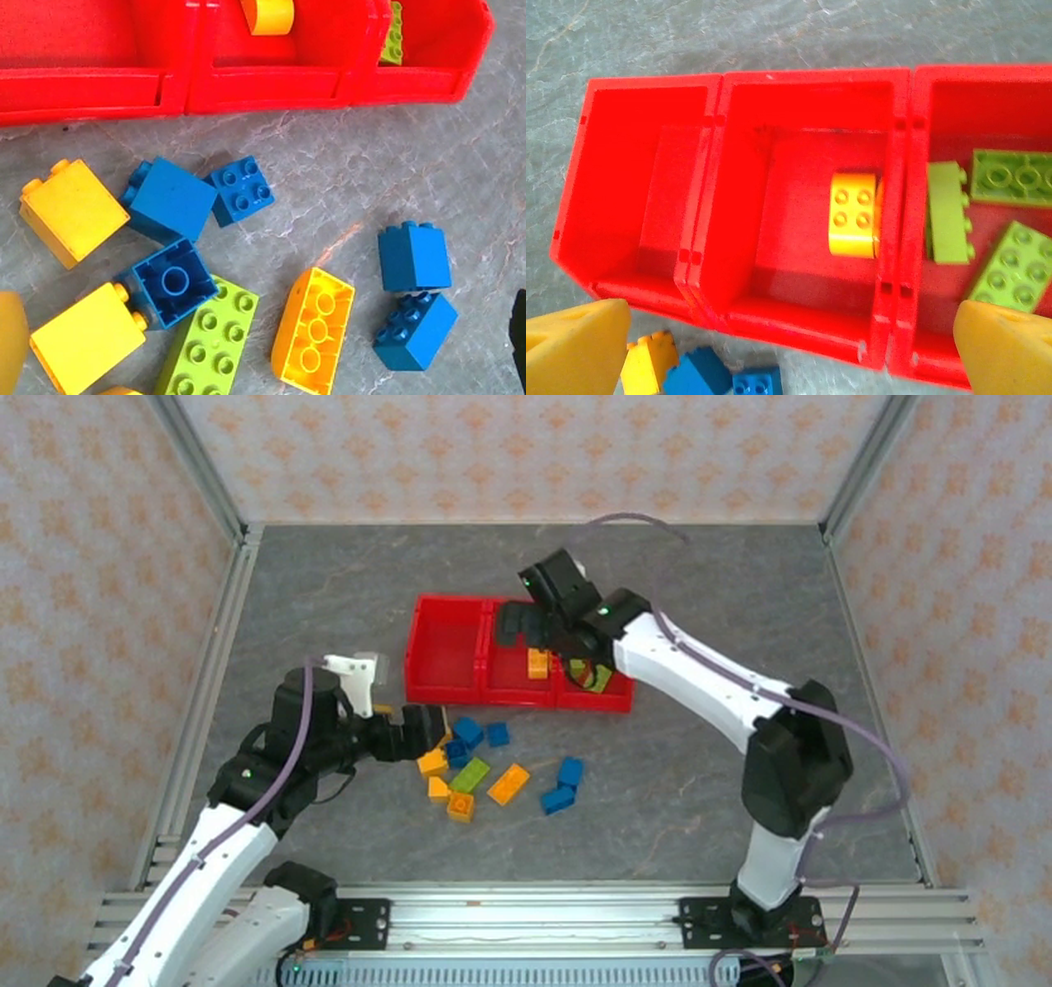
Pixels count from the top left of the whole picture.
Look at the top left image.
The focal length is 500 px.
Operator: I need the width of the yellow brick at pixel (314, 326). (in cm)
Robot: roughly 3.7 cm
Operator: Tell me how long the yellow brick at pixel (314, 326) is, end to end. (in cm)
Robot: 6.4 cm.
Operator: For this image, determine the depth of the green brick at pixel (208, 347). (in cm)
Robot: About 24.9 cm from the camera.
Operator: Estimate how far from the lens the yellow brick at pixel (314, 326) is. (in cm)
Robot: Looks like 28.5 cm.
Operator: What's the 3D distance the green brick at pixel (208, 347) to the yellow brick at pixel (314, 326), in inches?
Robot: Somewhere around 2.7 in.
